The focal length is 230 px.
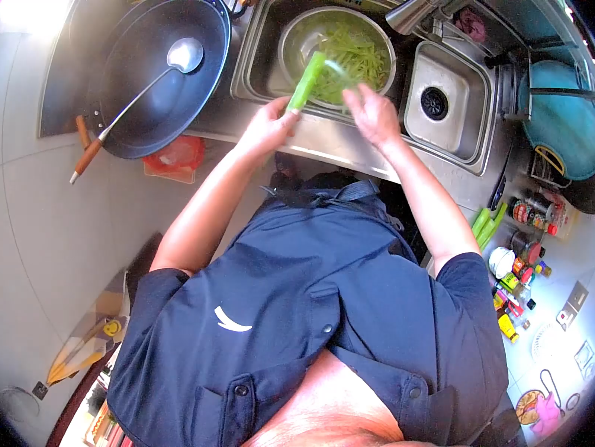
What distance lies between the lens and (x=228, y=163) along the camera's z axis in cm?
32.6

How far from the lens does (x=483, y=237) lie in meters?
0.544

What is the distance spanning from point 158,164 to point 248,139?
0.526m

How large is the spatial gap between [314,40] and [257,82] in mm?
254

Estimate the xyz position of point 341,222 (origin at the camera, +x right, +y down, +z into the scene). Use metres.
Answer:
(0.058, -0.002, 0.294)

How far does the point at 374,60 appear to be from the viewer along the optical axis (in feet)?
1.798

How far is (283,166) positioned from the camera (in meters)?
1.249

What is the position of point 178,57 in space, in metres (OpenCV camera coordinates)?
(-0.274, -0.381, 0.371)

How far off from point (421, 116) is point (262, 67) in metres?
0.540

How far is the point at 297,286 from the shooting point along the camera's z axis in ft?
0.756

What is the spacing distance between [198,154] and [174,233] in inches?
16.10

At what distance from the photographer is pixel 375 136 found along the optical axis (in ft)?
1.164

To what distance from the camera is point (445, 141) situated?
593 mm

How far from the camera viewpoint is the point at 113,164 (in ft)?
1.750

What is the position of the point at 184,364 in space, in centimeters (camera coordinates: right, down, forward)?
(-9.6, 12.6, 15.4)

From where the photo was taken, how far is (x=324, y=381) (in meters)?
0.150
